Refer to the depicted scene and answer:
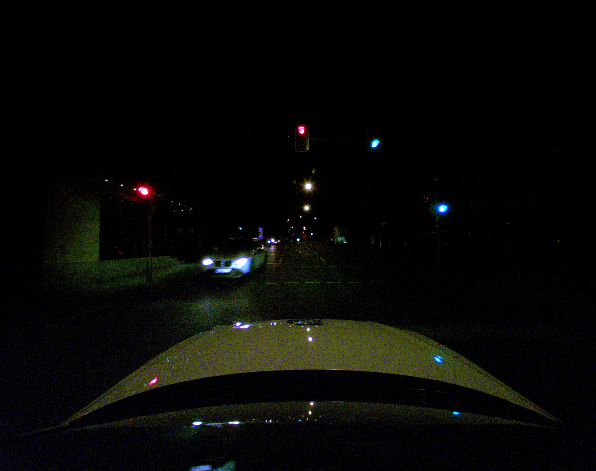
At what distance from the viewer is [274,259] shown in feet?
49.0

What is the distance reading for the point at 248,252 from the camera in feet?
28.6

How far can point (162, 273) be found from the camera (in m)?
9.09

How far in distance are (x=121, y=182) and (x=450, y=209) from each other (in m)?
33.5

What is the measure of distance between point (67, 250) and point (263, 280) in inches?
221

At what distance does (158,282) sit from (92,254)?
6.96 ft

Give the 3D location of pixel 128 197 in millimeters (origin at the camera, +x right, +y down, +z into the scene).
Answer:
(-6705, -1399, 8611)

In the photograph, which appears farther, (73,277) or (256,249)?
(256,249)

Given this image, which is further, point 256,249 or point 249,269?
point 256,249

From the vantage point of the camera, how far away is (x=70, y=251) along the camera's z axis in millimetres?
6439

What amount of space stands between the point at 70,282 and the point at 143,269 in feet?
9.56

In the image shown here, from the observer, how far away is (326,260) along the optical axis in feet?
46.5

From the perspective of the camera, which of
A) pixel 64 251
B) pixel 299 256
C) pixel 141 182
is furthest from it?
pixel 299 256

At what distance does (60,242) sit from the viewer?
6177mm

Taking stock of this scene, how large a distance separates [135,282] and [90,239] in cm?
187

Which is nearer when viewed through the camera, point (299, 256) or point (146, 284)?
point (146, 284)

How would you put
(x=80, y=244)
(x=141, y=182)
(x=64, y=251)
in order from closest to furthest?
(x=64, y=251)
(x=80, y=244)
(x=141, y=182)

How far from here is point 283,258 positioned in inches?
603

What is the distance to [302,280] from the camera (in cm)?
785

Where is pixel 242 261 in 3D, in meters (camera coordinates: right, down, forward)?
(-2.22, 1.00, 8.24)

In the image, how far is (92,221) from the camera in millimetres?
7127

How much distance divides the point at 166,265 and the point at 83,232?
14.1 ft

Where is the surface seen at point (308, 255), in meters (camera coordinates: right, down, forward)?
(0.53, 1.69, 17.72)
